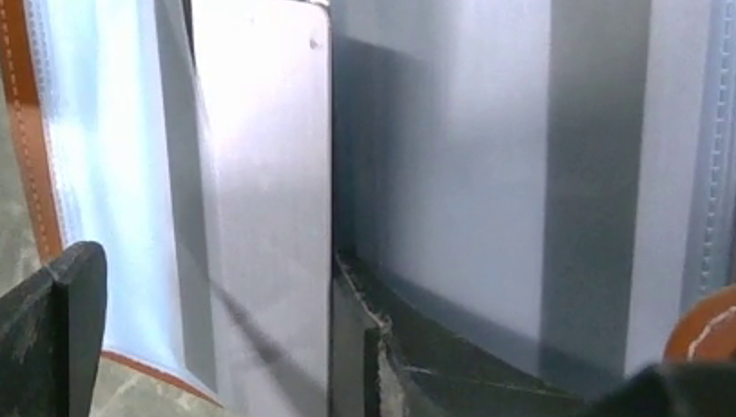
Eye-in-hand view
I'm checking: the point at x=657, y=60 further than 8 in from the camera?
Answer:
No
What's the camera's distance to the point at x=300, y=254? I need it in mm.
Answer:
Roughly 143 mm.
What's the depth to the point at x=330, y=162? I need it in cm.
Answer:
About 13.3 cm.
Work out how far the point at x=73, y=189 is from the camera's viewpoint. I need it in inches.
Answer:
Somewhere near 6.9 in.
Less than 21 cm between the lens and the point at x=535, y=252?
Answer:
Yes
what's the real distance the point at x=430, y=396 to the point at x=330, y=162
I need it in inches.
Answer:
Just about 2.4 in.
